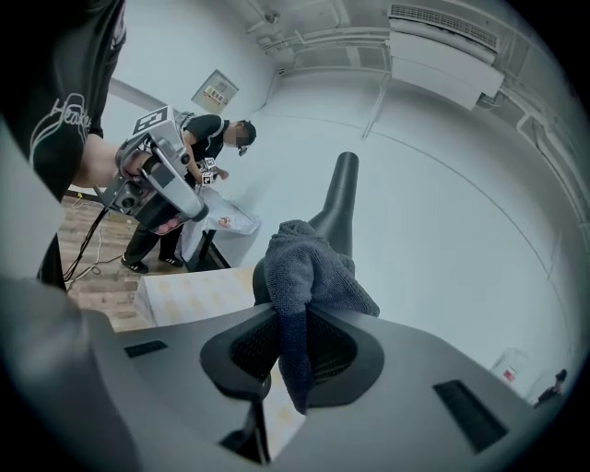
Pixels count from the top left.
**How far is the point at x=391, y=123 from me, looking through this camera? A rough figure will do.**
Roughly 38 inches.

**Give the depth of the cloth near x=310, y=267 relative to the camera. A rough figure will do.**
Around 4 inches.

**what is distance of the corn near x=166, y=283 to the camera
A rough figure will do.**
This photo doesn't show any corn.

